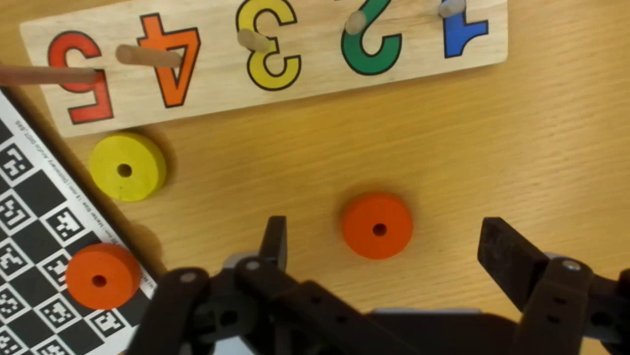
[request] Turned upside down by a half turn, would the image show the yellow disc at (128,164) in its right half?
[reply] yes
[request] Which way, right or left in the camera view, would the yellow disc at (128,164) need to slide to close the horizontal gap with the orange disc at (377,227)?
[reply] right
